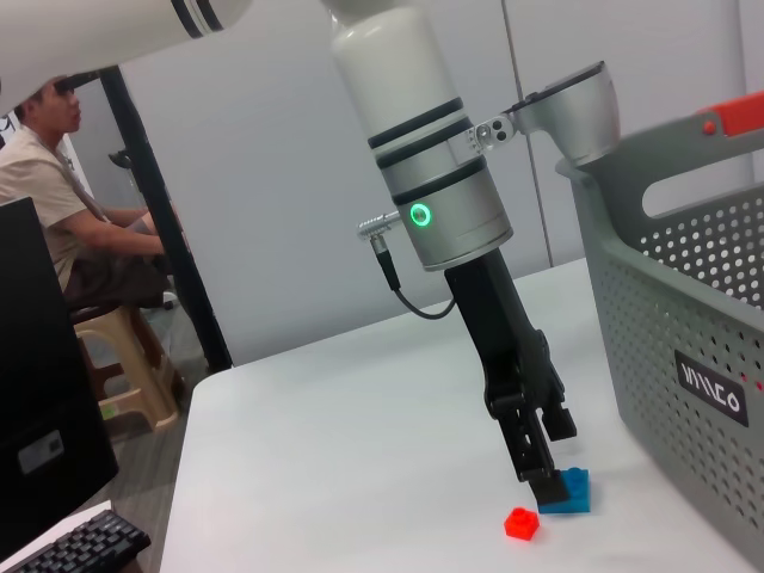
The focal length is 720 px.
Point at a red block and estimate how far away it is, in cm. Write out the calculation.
Location: (519, 523)
Edges: (506, 519), (537, 529)
Apparent size = √((537 - 506)² + (529 - 519)²) = 33 px
Physical size ≈ 1.9 cm
Distance = focal length × physical size / apparent size = 720 × 1.9 / 33 = 41.5 cm
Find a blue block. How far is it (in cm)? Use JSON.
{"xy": [573, 491], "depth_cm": 45.3}
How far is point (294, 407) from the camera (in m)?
0.676
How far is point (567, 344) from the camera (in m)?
0.649
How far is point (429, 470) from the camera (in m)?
0.529
